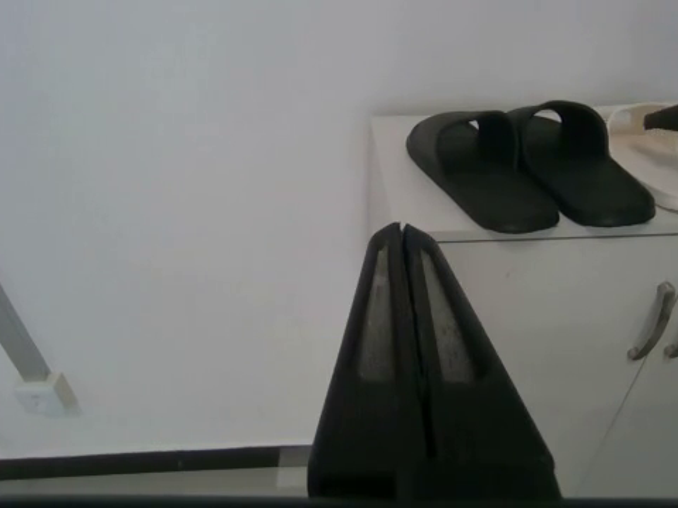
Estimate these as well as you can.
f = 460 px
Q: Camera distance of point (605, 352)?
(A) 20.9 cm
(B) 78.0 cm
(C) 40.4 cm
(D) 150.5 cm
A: (C) 40.4 cm
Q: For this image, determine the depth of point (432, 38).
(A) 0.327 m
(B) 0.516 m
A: (B) 0.516 m
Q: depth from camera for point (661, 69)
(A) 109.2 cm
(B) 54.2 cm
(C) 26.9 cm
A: (B) 54.2 cm
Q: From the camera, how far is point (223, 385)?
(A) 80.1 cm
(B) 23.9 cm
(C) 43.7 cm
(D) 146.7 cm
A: (A) 80.1 cm
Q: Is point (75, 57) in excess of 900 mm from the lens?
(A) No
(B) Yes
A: (A) No
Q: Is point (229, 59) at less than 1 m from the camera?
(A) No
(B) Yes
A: (B) Yes
